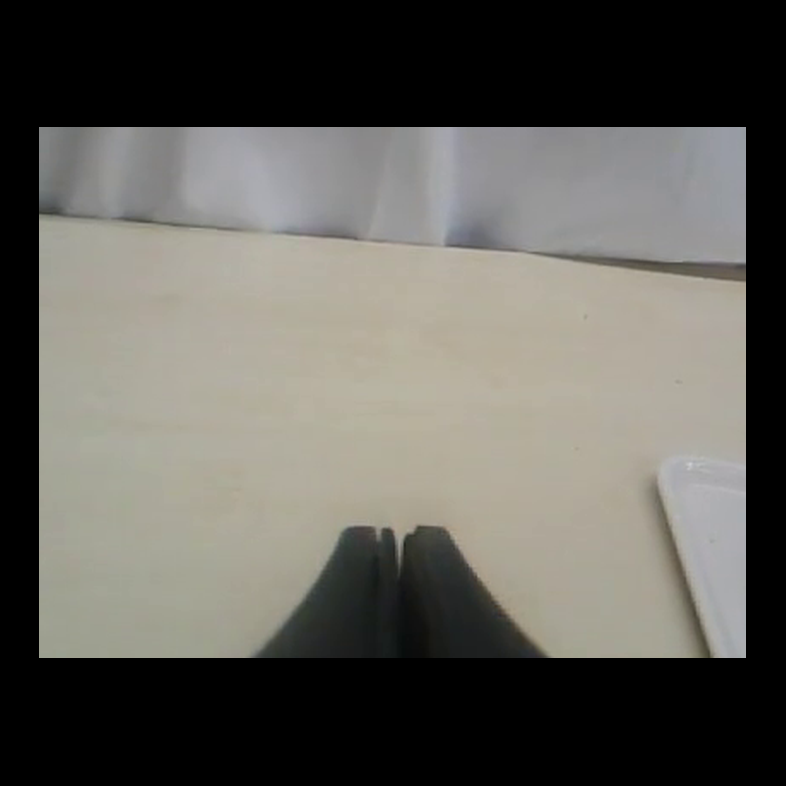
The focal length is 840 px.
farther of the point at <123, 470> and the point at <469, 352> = point at <469, 352>
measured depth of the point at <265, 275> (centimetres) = 61
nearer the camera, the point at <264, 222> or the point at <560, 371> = point at <560, 371>
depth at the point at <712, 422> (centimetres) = 53
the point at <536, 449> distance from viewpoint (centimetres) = 48
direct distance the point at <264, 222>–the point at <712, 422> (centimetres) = 37
